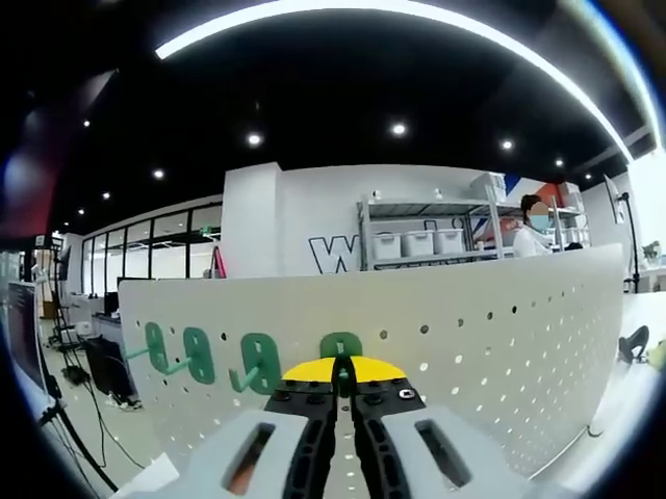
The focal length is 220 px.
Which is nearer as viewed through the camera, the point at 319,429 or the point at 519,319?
the point at 319,429

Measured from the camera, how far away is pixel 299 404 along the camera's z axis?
61 mm

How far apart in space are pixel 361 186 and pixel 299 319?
8.906 feet

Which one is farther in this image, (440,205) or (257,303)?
(440,205)

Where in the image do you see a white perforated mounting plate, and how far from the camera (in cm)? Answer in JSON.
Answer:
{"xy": [501, 332], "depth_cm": 11.9}

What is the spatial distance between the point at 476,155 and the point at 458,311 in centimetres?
362.5

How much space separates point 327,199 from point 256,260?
1.122m

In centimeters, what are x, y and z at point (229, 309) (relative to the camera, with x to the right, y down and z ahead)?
(-7.0, 3.5, 12.5)

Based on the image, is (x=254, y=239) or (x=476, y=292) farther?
(x=254, y=239)

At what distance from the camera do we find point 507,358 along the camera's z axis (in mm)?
116

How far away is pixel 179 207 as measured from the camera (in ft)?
10.339

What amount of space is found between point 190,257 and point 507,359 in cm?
395.3

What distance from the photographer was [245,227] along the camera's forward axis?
2.354m

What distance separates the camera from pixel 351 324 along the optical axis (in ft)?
0.404

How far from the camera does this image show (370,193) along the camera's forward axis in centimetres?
265.5

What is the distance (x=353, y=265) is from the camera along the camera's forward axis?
8.353 ft

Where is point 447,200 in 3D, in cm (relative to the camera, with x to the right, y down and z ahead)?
(113.8, -56.4, 204.2)

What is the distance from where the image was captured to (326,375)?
0.278 ft

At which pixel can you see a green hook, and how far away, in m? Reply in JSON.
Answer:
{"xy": [340, 345], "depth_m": 0.121}
